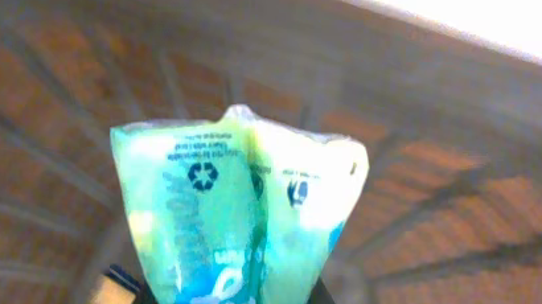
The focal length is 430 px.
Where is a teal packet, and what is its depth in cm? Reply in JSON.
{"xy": [229, 234], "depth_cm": 6.9}
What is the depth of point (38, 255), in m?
0.37
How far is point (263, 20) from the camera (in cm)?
48.2
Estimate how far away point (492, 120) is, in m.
0.42
